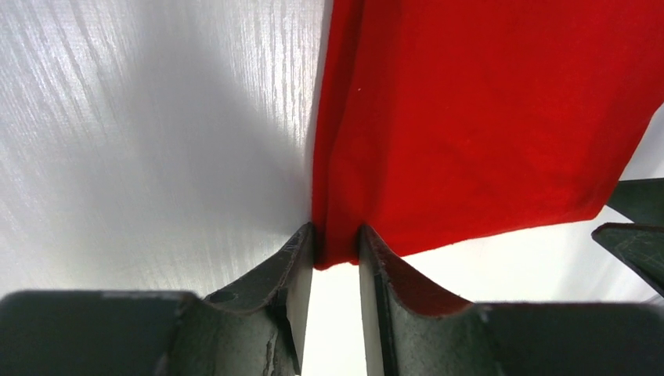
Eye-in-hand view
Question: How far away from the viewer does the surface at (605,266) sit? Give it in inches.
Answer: 13.7 inches.

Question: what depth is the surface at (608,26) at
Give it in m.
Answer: That's 0.158 meters.

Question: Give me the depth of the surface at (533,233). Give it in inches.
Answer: Roughly 9.5 inches.

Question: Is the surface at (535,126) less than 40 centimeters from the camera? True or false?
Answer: True

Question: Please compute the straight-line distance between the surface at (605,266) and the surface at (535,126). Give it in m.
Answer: It's about 0.276 meters.

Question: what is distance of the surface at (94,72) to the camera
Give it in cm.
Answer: Maybe 9.1 centimeters.

